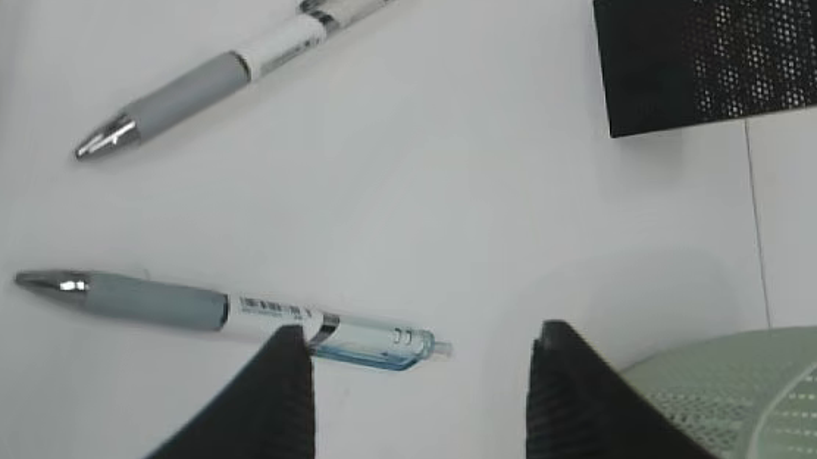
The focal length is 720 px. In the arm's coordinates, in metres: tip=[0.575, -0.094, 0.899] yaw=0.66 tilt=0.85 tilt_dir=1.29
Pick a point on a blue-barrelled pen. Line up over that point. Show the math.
Blue-barrelled pen: pixel (225, 306)
Where the gripper would land: (143, 294)
Gap right in the picture ≈ 0.024 m
Gap up in the picture ≈ -0.006 m
Picture right, in the arm's axes = (cos(yaw), sin(yaw)) = (cos(0.66), sin(0.66)) = (0.790, 0.613)
Picture up, in the arm's axes = (-sin(yaw), cos(yaw)) = (-0.613, 0.790)
Move = gap right × picture right + gap up × picture up = 0.024 × (0.790, 0.613) + (-0.006) × (-0.613, 0.790) = (0.023, 0.010) m
New position = tip + move = (0.575, -0.094) + (0.023, 0.010) = (0.598, -0.084) m
Length of the move = √(0.023² + 0.010²) = 0.025 m
Lined up to begin with (within 0.02 m)? 0.025 ≥ 0.02, so no
